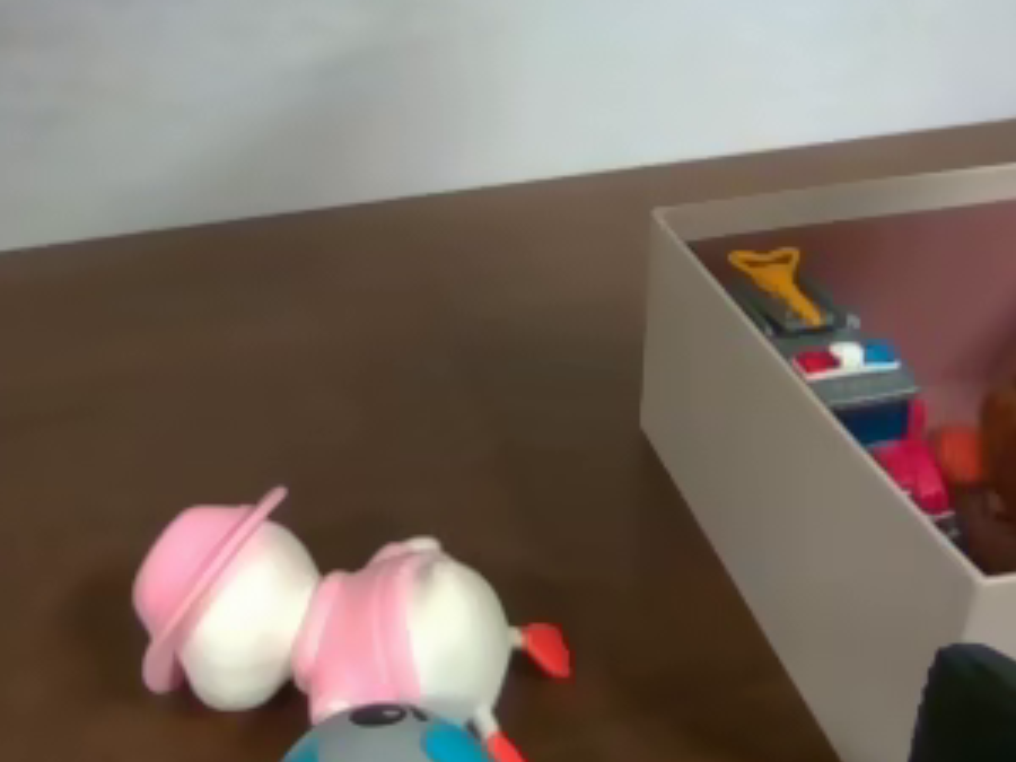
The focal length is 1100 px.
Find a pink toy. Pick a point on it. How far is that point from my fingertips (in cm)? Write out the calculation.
Where the fingertips would meet: pixel (394, 710), depth ≈ 9.5 cm
Pink toy: pixel (387, 635), depth ≈ 28.4 cm
Forward = object depth − fingertip depth = 28.4 − 9.5 = 18.9 cm
Right of the fingertips ≈ -0.4 cm
Down from the fingertips ≈ 4.7 cm
Straight-line distance = √(forward² + right² + down²) = √(18.9² + (-0.4)² + 4.7²) = 19.5 cm
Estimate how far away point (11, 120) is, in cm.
58.3
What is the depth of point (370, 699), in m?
0.279
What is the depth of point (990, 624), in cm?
22.5
